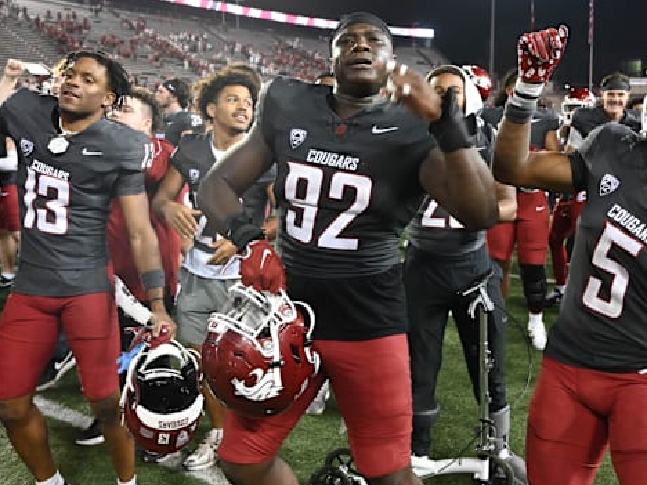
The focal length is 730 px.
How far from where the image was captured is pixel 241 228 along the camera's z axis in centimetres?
253

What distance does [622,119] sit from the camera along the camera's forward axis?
652 centimetres

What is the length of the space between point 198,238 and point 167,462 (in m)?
1.28

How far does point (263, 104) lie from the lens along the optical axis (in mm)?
2674

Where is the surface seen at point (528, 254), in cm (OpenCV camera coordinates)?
(178, 11, 622)

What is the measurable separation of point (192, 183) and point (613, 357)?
8.91 ft

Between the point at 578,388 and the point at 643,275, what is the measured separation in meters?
0.42

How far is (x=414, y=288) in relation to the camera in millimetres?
3678

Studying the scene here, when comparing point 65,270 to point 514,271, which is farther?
point 514,271

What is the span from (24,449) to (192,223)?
1260mm

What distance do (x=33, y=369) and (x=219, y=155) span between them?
5.16 feet

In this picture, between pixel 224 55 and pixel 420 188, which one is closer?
pixel 420 188

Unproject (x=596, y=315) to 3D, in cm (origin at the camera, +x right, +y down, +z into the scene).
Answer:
(89, 24, 232)

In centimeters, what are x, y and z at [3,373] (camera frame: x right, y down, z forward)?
(-139, 57, 333)

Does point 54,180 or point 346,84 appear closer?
point 346,84

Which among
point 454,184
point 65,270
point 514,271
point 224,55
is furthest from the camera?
point 224,55

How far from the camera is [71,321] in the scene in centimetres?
342

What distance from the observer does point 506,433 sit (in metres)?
3.81

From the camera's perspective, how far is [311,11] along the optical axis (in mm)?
53205

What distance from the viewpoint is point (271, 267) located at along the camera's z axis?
2.27 meters

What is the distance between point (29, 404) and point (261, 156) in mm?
1634

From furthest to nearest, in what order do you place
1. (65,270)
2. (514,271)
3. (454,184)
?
(514,271)
(65,270)
(454,184)

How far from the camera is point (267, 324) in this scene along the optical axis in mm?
2292
